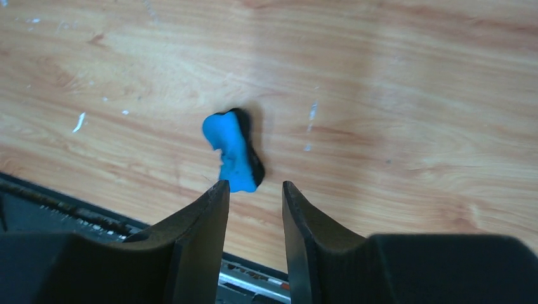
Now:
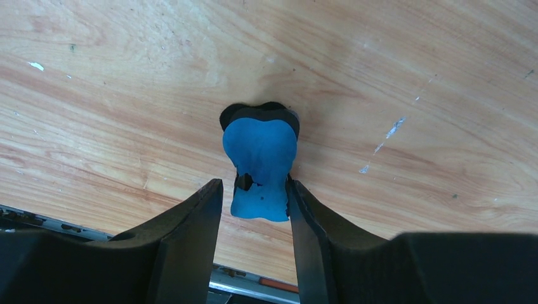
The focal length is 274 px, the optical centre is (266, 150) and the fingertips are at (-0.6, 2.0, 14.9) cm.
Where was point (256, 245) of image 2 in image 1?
[257, 231]
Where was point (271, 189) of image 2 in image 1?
[239, 163]
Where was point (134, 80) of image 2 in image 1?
[166, 110]
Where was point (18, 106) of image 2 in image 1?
[117, 137]
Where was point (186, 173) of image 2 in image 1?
[200, 168]
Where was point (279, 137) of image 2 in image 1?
[231, 122]
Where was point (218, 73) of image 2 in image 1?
[203, 97]
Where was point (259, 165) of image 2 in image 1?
[226, 146]
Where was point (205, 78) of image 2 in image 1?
[198, 101]
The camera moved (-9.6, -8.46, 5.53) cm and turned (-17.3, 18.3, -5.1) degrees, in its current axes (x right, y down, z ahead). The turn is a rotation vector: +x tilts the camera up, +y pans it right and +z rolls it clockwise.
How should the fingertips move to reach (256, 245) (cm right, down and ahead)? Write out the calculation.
In image 1: (257, 231)
Lens distortion: small
With the camera's turn undone = (257, 231) rotated by (17.3, -18.3, 5.1) degrees = (163, 143)
Parallax in y = 143 − 245 = -102 px
Pixels from centre = 143 − 150 = -7 px
Depth = (focal length × move down − pixels from centre × move ahead) / parallax = (274 × (-8.46) − (-7) × 5.53) / (-102) = (-2318.04 − (-38.71)) / (-102) = -2279.33 / (-102) = 22.3 cm
Right of the camera = (x − centre x) × depth / focal length = (256 − 266) × 22.3 / 274 = -0.8 cm
Down from the camera = (y − centre y) × depth / focal length = (245 − 150) × 22.3 / 274 = 7.7 cm
From the fingertips = (right, down, depth) − fingertips = (-0.8, 7.7, 22.3) − (-0.6, 2.0, 14.9) = (-0.2, 5.7, 7.4) cm
Between the fingers? no
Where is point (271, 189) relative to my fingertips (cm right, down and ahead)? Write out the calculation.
In image 1: (239, 163)
Lens distortion: small
With the camera's turn undone = (239, 163) rotated by (17.3, -18.3, 5.1) degrees = (144, 68)
Parallax in x = 144 − 271 = -127 px
Pixels from centre = 144 − 266 = -122 px
Depth = (focal length × move right − pixels from centre × move ahead) / parallax = (274 × (-9.6) − (-122) × 5.53) / (-127) = (-2630.4 − (-674.66)) / (-127) = -1955.74 / (-127) = 15.4 cm
Right of the camera = (x − centre x) × depth / focal length = (271 − 266) × 15.4 / 274 = 0.3 cm
Down from the camera = (y − centre y) × depth / focal length = (189 − 150) × 15.4 / 274 = 2.2 cm
From the fingertips = (right, down, depth) − fingertips = (0.3, 2.2, 15.4) − (-0.6, 2.0, 14.9) = (0.9, 0.2, 0.5) cm
Between the fingers? yes
